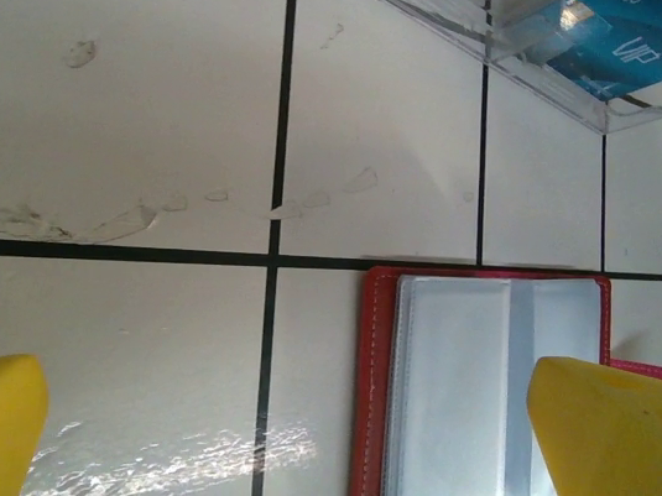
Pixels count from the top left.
How big a vertical shift, in the gripper frame, aims the gripper at the card holder at <479, 385>? Reply in plain English. 7.1 centimetres down relative to the gripper axis.
Is the card holder at <479, 385> rightward of where the gripper currently is? yes
fingertips to the card holder at <479, 385>, forward component along the approach axis only? Reply in plain English. The card holder at <479, 385>: 6.5 centimetres.
